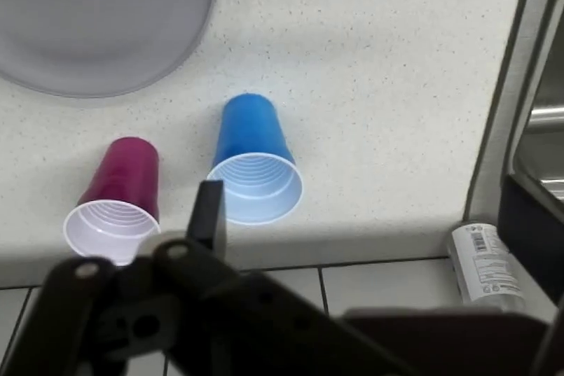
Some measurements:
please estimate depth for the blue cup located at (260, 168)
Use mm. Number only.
511
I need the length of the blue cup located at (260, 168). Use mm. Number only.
126
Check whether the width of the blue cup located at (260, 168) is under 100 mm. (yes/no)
yes
